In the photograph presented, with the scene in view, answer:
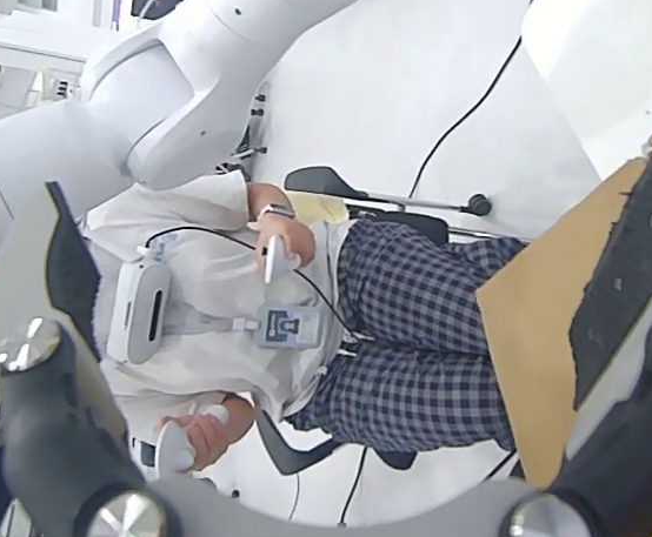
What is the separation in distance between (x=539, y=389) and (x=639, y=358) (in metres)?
0.20

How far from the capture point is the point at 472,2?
1.69m

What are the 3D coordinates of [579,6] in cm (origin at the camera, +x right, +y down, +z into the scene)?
(22.7, -23.3, 45.8)

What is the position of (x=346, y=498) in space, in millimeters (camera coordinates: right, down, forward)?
(62, 805, 2154)

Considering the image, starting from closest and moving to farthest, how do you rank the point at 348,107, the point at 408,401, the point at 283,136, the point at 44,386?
1. the point at 44,386
2. the point at 408,401
3. the point at 348,107
4. the point at 283,136

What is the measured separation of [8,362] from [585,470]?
0.08 metres

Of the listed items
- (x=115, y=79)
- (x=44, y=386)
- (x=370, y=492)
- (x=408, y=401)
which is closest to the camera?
(x=44, y=386)

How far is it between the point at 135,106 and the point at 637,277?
0.37 meters

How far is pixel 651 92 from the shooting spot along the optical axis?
0.39 meters

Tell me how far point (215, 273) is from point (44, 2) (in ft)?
17.42

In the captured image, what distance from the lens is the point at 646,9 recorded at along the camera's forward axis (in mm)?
389

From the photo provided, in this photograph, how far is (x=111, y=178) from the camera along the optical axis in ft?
1.37

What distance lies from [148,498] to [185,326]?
875 millimetres

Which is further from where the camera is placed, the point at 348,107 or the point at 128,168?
the point at 348,107

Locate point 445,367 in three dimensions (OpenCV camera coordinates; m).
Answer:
(0.166, 0.142, 0.843)

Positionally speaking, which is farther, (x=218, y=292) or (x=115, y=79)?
(x=218, y=292)

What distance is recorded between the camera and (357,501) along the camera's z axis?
2087 millimetres

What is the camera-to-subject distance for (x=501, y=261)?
2.758 ft

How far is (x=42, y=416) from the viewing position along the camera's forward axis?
77 mm

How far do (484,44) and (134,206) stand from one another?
1199 mm

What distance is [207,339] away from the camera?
0.92 meters

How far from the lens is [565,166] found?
1280 millimetres

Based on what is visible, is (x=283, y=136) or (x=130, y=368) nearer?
(x=130, y=368)
